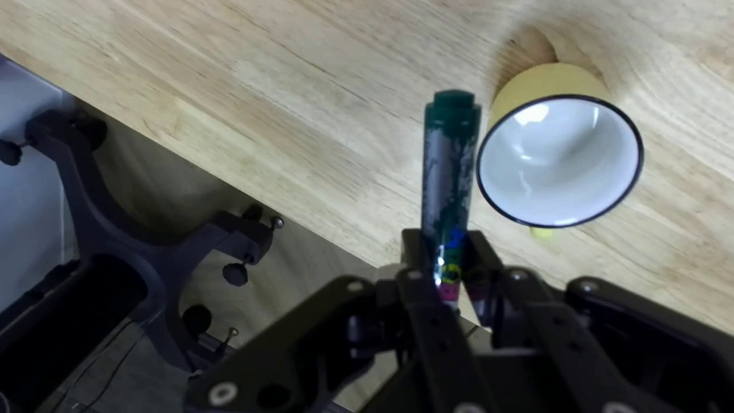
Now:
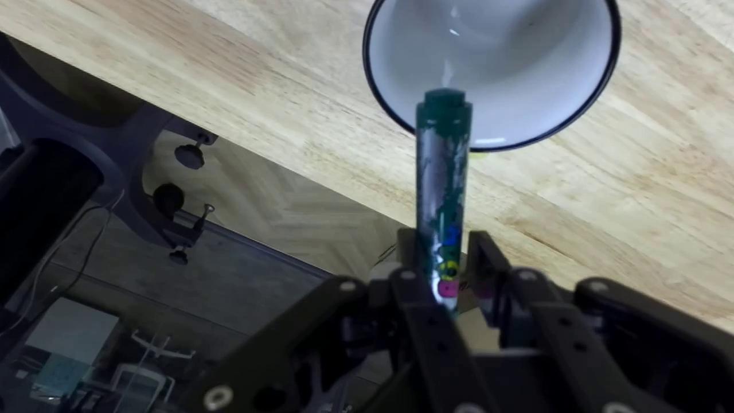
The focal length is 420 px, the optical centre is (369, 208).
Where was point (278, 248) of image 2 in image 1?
hidden
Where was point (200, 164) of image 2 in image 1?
[244, 281]
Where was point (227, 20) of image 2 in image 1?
[351, 147]
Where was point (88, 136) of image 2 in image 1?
[144, 253]
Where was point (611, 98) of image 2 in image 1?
[636, 204]
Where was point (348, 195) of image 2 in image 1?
hidden
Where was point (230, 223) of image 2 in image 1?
hidden
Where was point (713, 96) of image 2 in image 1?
[711, 203]
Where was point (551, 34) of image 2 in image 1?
[591, 156]
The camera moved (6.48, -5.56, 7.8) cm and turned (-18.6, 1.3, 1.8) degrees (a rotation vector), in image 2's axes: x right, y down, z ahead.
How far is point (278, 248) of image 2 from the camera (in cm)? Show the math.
In image 1: hidden, so can't triangulate
Depth by eye ≈ 203.7 cm
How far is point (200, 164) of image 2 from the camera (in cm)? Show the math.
In image 1: (244, 281)
Lens distortion: small
Without the rotation = (244, 281) rotated by (18.6, -1.3, -1.8) degrees = (234, 148)
Shift in x = 234 - 200 = 34 px
Pixels from centre = 234 - 369 = -135 px
Depth = (focal length × move right - pixels from centre × move ahead) / shift = (420 × 6.48 - (-135) × 7.8) / 34 = (2721.6 - (-1053)) / 34 = 3774.6 / 34 = 111.0 cm
